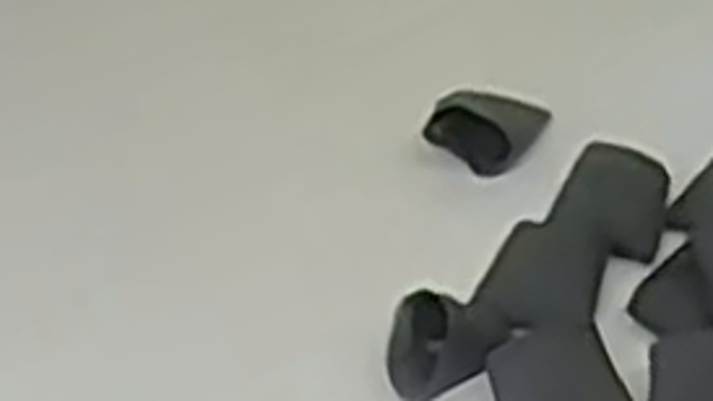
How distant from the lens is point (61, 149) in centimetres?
64.8

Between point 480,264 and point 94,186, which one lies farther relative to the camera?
point 94,186

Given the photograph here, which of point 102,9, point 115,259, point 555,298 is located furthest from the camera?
point 102,9

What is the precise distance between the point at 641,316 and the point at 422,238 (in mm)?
83

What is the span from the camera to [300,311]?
568 millimetres

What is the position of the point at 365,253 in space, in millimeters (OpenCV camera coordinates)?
(3, 18, 582)

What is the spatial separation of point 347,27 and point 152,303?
5.84 inches

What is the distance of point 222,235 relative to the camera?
23.59 inches

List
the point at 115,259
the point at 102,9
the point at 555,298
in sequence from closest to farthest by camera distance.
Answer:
the point at 555,298
the point at 115,259
the point at 102,9

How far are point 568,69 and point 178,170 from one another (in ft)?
0.494

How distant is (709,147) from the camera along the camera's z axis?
1.948 ft

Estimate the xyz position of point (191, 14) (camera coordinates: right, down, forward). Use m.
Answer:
(-0.066, -0.074, 0.685)

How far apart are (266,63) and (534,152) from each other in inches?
4.56

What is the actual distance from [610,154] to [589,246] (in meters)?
0.037

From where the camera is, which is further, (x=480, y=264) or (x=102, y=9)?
(x=102, y=9)

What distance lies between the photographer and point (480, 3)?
675mm

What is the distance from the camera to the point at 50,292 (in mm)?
602

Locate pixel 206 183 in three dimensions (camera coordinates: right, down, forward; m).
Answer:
(-0.053, -0.006, 0.618)

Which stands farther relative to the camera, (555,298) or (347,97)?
(347,97)

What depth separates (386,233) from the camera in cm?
58.9

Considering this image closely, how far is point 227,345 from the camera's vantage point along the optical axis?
564mm

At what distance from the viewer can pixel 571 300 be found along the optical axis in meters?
0.546

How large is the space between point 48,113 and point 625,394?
0.261 metres
